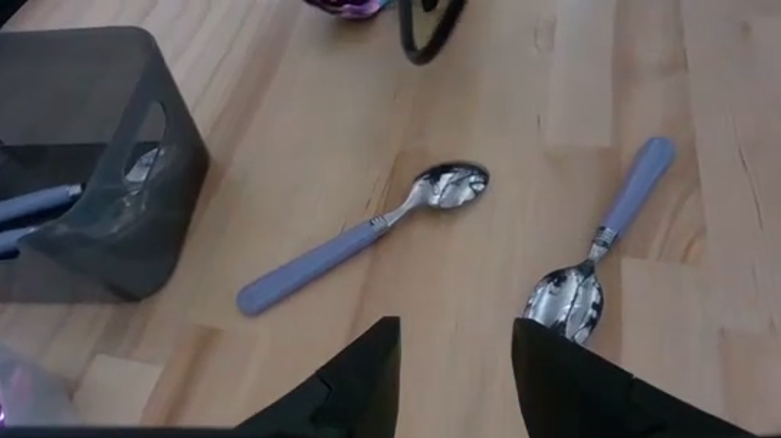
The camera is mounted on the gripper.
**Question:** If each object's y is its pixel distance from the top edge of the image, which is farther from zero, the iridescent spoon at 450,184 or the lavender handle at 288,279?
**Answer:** The lavender handle.

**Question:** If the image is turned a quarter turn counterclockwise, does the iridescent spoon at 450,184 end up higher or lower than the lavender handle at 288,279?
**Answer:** Higher.

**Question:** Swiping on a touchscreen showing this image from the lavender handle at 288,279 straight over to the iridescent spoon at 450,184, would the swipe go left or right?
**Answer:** Right.

